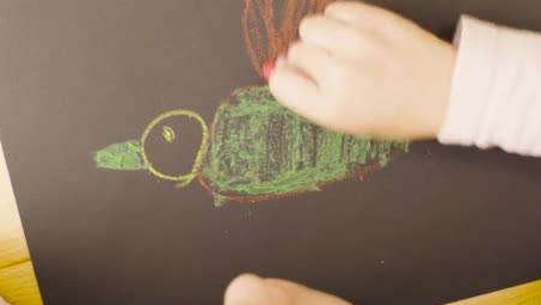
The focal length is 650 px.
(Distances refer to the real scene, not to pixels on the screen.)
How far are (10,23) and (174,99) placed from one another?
0.13 m

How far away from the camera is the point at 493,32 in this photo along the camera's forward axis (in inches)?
15.4

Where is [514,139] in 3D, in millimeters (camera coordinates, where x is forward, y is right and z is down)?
(391, 143, -8)

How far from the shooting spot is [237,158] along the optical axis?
18.1 inches

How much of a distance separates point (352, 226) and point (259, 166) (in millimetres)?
78

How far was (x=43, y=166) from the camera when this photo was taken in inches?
17.9

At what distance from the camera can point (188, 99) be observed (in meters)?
0.46

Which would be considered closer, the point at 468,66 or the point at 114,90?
the point at 468,66

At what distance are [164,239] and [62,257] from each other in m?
0.07

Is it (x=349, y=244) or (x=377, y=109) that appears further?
(x=349, y=244)

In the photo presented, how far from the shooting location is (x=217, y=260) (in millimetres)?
460

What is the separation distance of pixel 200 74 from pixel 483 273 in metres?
0.24

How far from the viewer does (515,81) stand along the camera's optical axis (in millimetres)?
378

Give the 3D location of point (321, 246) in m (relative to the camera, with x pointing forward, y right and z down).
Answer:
(0.47, 0.04, 0.07)

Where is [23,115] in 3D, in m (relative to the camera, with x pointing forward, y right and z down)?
(0.45, -0.17, -0.03)

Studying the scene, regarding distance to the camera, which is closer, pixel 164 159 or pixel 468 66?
pixel 468 66

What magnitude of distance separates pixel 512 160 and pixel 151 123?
10.1 inches

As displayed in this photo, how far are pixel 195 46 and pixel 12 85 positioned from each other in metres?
0.13

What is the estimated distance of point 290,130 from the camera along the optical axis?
46cm

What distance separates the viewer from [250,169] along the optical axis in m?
0.46

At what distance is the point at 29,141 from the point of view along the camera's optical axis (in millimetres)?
453
